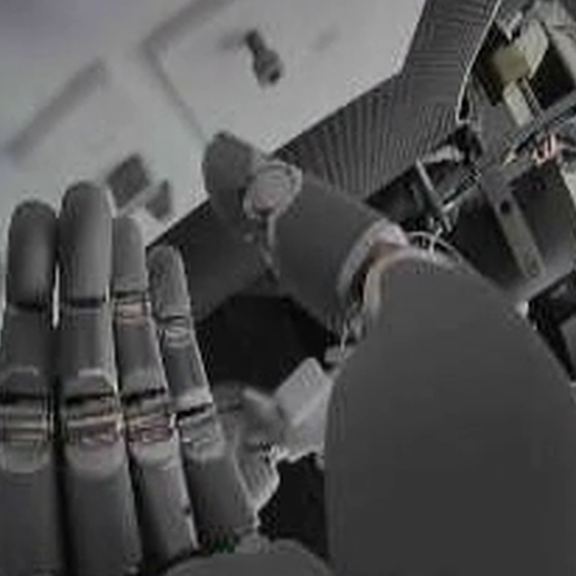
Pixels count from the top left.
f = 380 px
**Please tell me the depth of the spot at (451, 34) as seen from the camera.**
approximately 28.9 centimetres

**From this vantage point, how far off is the spot at (157, 1)?**
approximately 11.9 centimetres

**Calculate the distance from the spot at (451, 34) to the spot at (180, 102).**
approximately 24.9 centimetres

**I'm trying to figure out if the spot at (180, 102) or the spot at (521, 9) is closer to the camera. Which?**
the spot at (180, 102)

**Depth estimate for the spot at (322, 160), please.**
approximately 39.4 centimetres

**What distance separates the spot at (183, 71) from the camera?**
approximately 15.6 centimetres

**What depth would a depth sensor at the camera report for the spot at (269, 60)?**
approximately 15.5 centimetres

